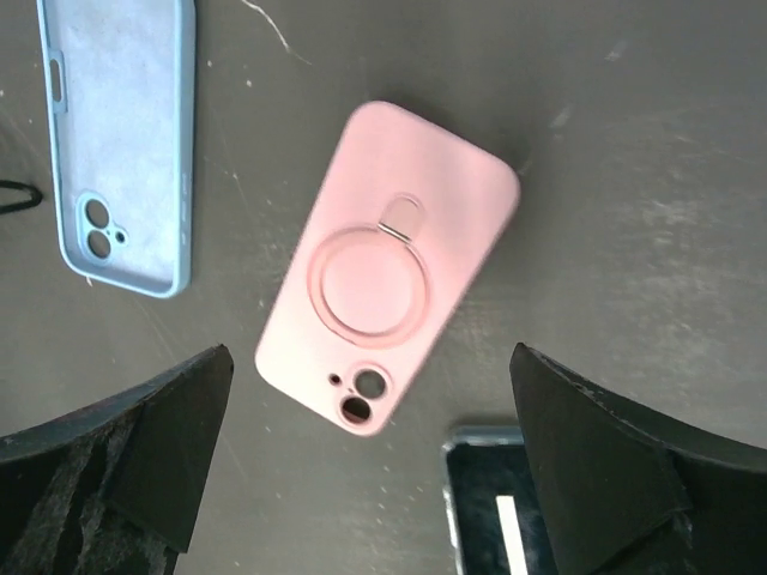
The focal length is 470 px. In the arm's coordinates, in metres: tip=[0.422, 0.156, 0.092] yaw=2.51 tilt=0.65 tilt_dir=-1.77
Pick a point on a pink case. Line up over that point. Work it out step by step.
Pink case: at (384, 312)
Going straight down, the gripper lands at: (417, 298)
Offset right in the picture ≈ -0.014 m
Offset up in the picture ≈ -0.008 m
Picture right, in the arm's axes = (cos(yaw), sin(yaw)) = (cos(2.51), sin(2.51)) = (-0.807, 0.590)
Picture up, in the arm's axes = (-sin(yaw), cos(yaw)) = (-0.590, -0.807)
Move = offset right · picture right + offset up · picture up = -0.014 · (-0.807, 0.590) + (-0.008) · (-0.590, -0.807) = (0.016, -0.002) m
Goal = tip + move = (0.422, 0.156) + (0.016, -0.002) = (0.438, 0.154) m
Length of the move = √(0.016² + (-0.002)²) = 0.016 m
Lined up before the move (within 0.02 m)? 0.016 < 0.02, so yes
